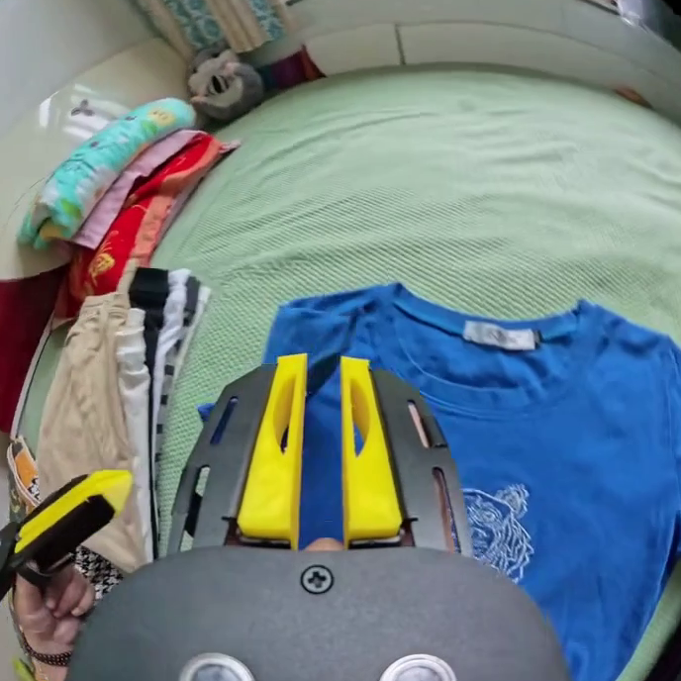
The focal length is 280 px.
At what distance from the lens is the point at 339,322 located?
10.52 inches

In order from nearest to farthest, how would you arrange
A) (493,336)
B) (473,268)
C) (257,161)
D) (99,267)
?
1. (493,336)
2. (473,268)
3. (99,267)
4. (257,161)

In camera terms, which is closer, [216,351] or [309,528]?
[309,528]

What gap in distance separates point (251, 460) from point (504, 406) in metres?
0.21

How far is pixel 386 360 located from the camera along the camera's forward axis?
247 mm

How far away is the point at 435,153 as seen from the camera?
0.40 meters

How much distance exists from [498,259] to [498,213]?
8.4cm

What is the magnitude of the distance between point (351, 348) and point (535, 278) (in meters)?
0.20

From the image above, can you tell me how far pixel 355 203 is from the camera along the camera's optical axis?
1.221ft

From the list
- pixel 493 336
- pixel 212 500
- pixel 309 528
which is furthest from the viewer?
pixel 493 336

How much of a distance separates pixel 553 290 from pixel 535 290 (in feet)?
0.07

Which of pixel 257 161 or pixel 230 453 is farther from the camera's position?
pixel 257 161

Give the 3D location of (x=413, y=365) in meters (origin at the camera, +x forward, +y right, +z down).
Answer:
(0.238, 0.064, 0.021)

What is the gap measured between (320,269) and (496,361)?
218 millimetres

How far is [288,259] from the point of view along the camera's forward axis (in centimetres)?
35.3

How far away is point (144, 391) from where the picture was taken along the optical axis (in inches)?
9.81

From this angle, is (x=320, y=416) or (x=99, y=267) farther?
(x=99, y=267)

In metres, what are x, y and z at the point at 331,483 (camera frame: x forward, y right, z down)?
(0.211, -0.007, 0.119)

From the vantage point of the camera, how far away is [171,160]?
1.975ft

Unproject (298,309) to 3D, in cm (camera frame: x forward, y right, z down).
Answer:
(29.4, -4.5, -3.4)

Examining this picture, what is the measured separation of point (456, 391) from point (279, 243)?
305mm

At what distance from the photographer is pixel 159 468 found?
273 mm

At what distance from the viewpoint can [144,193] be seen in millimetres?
531
